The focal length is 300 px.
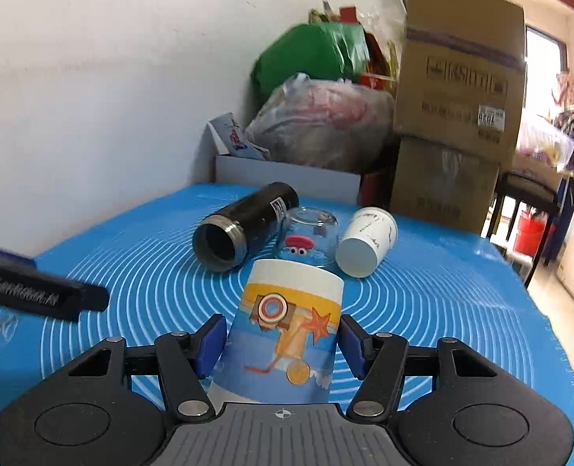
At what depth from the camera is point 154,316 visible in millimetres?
235

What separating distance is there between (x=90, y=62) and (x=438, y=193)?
2.355ft

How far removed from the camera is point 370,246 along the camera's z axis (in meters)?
0.313

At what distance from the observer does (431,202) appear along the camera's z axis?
2.002 feet

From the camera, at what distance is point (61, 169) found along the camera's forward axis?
1.102 ft

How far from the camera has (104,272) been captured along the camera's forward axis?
11.32 inches

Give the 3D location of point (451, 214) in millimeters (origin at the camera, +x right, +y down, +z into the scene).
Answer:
(371, -47, 596)

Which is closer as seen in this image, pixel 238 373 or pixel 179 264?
pixel 238 373

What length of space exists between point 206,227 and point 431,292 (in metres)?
0.265

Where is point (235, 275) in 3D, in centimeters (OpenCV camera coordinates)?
(-5.5, 4.5, 31.5)

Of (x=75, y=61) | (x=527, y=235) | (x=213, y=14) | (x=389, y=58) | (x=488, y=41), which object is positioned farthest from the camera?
(x=527, y=235)

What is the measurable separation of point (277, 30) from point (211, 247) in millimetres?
944

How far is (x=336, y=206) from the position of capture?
1.931 ft

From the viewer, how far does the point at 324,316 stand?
11.3 centimetres

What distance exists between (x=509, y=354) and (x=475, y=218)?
1.457 feet

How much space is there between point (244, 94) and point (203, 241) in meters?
0.650

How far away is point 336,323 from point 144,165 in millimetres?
519

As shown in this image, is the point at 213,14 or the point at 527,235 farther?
the point at 527,235

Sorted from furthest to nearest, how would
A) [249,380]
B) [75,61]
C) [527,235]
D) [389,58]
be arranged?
[527,235], [389,58], [75,61], [249,380]

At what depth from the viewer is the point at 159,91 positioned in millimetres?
494

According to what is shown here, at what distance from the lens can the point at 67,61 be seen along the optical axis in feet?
0.939

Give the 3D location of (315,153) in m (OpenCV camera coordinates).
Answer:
(0.065, -0.179, 0.649)

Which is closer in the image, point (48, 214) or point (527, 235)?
point (48, 214)
